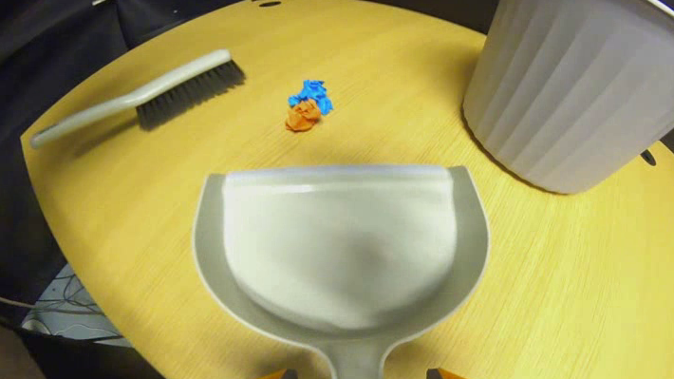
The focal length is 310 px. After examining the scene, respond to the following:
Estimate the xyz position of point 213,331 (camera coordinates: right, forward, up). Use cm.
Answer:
(-9.8, 19.2, -11.6)

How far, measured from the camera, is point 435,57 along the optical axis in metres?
0.406

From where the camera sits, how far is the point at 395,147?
294 millimetres

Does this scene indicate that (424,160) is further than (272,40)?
No

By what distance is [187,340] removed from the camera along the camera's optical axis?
18.7 cm

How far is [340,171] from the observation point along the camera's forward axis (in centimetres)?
24.6

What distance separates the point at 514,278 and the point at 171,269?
0.292 metres

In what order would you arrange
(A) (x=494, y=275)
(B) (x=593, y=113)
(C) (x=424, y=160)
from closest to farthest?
(B) (x=593, y=113) → (A) (x=494, y=275) → (C) (x=424, y=160)

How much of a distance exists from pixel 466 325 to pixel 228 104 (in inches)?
14.09

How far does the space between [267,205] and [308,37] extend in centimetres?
35.6

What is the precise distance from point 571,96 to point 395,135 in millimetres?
178

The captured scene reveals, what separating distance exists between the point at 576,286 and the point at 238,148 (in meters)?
0.363

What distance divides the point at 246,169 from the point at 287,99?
0.116 m

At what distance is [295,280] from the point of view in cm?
21.2

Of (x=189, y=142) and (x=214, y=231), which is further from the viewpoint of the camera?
(x=189, y=142)

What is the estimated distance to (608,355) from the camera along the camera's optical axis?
0.521 feet

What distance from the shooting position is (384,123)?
31.4 cm

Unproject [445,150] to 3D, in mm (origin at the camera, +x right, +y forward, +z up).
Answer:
(108, 294, 48)

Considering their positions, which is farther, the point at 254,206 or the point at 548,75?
the point at 254,206

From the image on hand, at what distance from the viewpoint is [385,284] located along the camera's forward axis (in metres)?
0.210

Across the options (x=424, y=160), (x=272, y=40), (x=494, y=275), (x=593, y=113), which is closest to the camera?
(x=593, y=113)

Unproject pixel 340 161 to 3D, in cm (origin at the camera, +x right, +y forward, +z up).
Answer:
(0.3, 28.4, 3.1)

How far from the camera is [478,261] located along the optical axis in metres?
0.183
